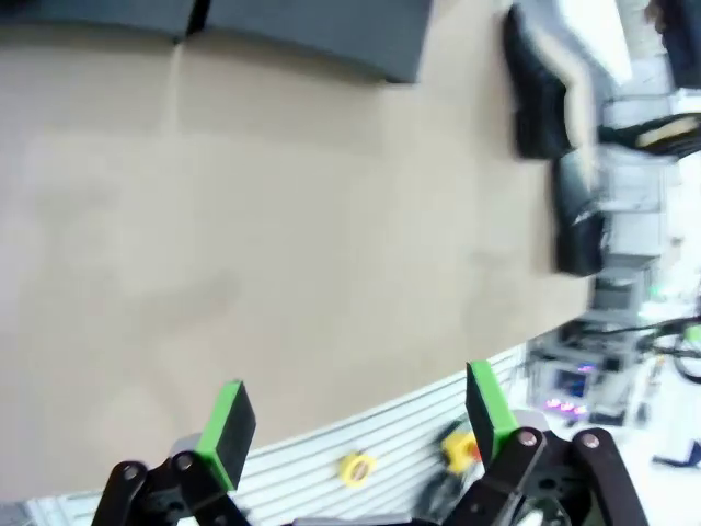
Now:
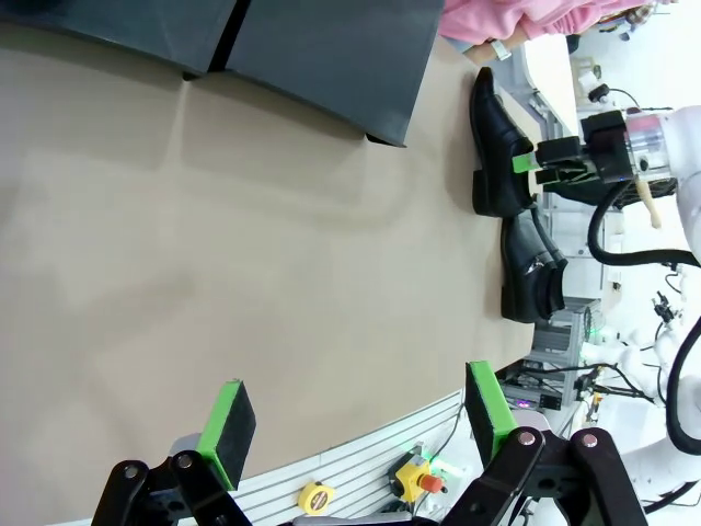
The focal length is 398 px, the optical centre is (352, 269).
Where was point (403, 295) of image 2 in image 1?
[440, 250]
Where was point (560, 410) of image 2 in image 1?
[620, 373]
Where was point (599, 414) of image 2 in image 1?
[662, 377]
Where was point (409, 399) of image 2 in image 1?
[451, 362]
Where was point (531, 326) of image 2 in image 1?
[584, 281]
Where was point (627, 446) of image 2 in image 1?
[687, 411]
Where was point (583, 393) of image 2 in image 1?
[645, 355]
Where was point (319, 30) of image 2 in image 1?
out of view
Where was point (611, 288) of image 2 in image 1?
[671, 244]
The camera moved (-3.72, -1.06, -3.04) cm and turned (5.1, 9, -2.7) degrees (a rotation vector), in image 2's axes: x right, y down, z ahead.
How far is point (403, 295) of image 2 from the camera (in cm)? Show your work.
Match in image 1: (440, 250)
Lens distortion: small
With the camera's turn undone = (440, 250) rotated by (-5.1, -9, 2.7) degrees = (376, 288)
Shift in x = 376 - 403 = -27 px
Pixels from centre = 376 - 352 = 24 px
Depth = (focal length · move right - pixels from centre · move ahead) / shift = (398 · (-3.72) - 24 · (-3.04)) / (-27) = (-1480.56 - (-72.96)) / (-27) = -1407.6 / (-27) = 52.1 cm
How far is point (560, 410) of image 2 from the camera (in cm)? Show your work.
Match in image 1: (620, 373)
Lens distortion: too large to triangulate
Depth ≈ 246.8 cm
